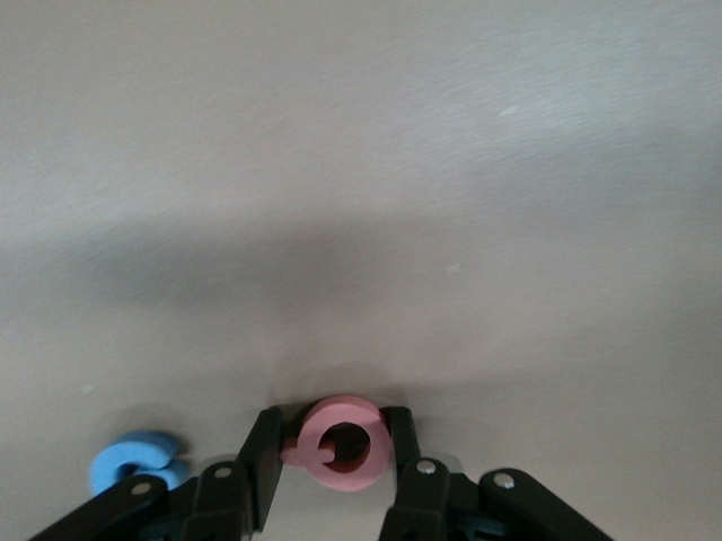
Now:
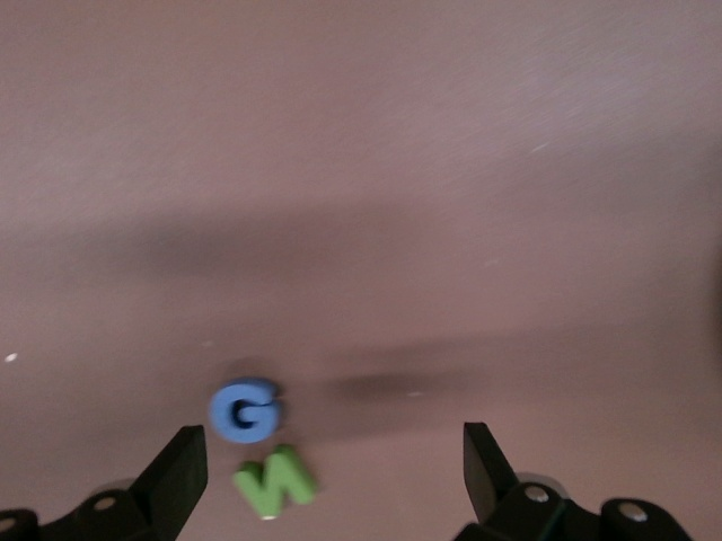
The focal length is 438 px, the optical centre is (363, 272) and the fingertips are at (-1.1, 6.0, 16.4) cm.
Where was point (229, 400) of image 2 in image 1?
[116, 463]
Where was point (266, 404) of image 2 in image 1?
[163, 466]
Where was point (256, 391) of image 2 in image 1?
[149, 450]
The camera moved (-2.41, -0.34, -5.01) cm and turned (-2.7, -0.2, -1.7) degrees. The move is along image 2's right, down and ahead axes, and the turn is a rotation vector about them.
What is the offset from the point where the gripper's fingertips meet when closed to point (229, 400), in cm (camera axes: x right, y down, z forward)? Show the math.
In image 1: (116, 463)
Lens distortion: small
Corrected for the turn = (116, 463) rotated by (2.7, 0.2, 1.7) degrees = (117, 431)
Parallax in x = 117 - 229 = -112 px
Pixels from centre = 117 - 363 = -246 px
Depth = (focal length * move right - pixels from centre * move ahead) / parallax = (438 * (-2.41) - (-246) * (-5.01)) / (-112) = (-1055.58 - 1232.46) / (-112) = -2288.04 / (-112) = 20.4 cm
Right of the camera = (x - centre x) * depth / focal length = (229 - 363) * 20.4 / 438 = -6.2 cm
Down from the camera = (y - centre y) * depth / focal length = (400 - 272) * 20.4 / 438 = 6.0 cm
From the fingertips = (right, down, depth) - fingertips = (-6.2, 6.0, 20.4) - (-1.1, 6.0, 16.4) = (-5.1, 0.0, 4.0) cm
Between the fingers? no
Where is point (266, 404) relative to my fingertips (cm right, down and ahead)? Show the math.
In image 1: (163, 466)
Lens distortion: small
Corrected for the turn = (163, 466) rotated by (2.7, 0.2, 1.7) degrees = (163, 436)
Parallax in x = 163 - 266 = -103 px
Pixels from centre = 163 - 363 = -200 px
Depth = (focal length * move right - pixels from centre * move ahead) / parallax = (438 * (-2.41) - (-200) * (-5.01)) / (-103) = (-1055.58 - 1002) / (-103) = -2057.58 / (-103) = 20.0 cm
Right of the camera = (x - centre x) * depth / focal length = (266 - 363) * 20.0 / 438 = -4.4 cm
Down from the camera = (y - centre y) * depth / focal length = (404 - 272) * 20.0 / 438 = 6.0 cm
From the fingertips = (right, down, depth) - fingertips = (-4.4, 6.0, 20.0) - (-1.1, 6.0, 16.4) = (-3.3, 0.0, 3.6) cm
Between the fingers? no
